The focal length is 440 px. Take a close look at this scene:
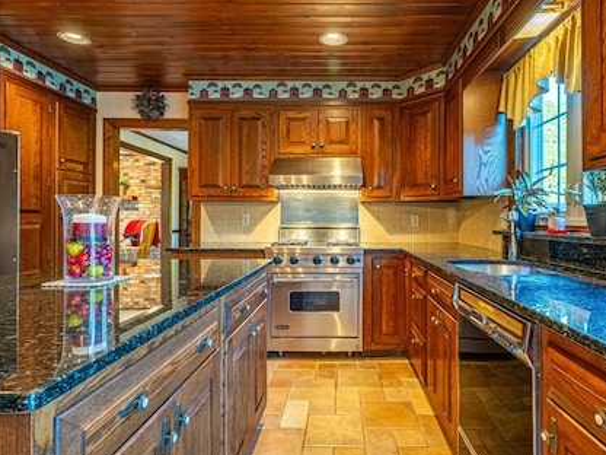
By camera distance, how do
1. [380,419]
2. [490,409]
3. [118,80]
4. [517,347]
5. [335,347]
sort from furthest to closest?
[118,80]
[335,347]
[380,419]
[490,409]
[517,347]

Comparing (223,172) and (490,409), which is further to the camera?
(223,172)

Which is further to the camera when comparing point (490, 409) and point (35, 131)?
point (35, 131)

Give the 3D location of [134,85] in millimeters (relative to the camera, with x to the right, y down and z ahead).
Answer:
(-1658, -1405, 4609)

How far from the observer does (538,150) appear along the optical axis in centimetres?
286

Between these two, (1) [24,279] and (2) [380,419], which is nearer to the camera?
(1) [24,279]

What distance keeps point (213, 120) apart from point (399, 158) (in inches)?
69.4

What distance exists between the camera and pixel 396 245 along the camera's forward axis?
421 centimetres

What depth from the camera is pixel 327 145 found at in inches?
163

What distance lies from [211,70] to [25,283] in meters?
2.97

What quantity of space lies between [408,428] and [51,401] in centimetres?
222

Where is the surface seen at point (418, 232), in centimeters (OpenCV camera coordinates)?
(116, 5, 428)

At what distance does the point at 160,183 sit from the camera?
27.4 feet

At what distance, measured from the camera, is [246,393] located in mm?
1996

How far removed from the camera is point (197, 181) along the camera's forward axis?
13.8 feet

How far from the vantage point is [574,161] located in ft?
7.72

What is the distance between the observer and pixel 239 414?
6.07 feet

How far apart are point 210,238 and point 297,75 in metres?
1.78

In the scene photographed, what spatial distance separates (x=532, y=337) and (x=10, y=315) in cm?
130

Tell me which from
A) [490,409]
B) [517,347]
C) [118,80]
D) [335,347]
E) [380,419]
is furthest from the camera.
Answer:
[118,80]

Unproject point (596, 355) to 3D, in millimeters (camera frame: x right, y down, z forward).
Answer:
(594, 258, 833)

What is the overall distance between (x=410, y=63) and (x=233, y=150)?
1745mm

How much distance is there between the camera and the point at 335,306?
3724 mm
